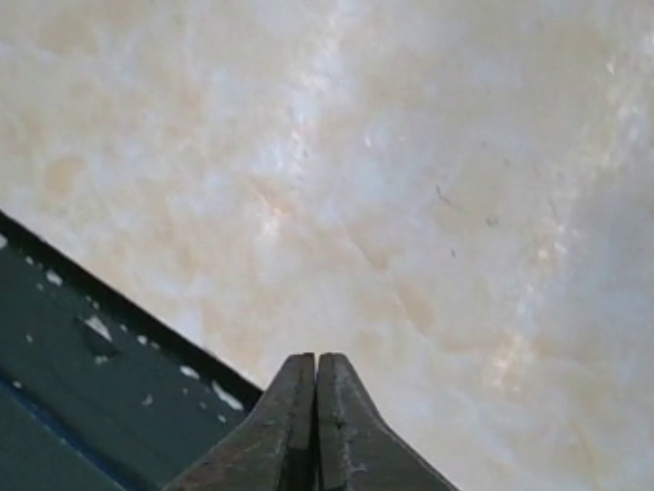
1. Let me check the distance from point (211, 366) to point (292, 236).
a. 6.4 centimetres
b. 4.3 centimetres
a
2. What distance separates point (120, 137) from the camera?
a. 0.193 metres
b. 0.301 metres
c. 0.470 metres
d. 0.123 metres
b
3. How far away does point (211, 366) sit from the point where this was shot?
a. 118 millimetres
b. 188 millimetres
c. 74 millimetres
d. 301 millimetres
d
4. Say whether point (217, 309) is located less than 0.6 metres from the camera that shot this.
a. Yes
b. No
a
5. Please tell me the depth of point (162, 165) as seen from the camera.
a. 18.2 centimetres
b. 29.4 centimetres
b
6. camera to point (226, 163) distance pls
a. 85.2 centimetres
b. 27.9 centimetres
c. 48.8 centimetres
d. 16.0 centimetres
b
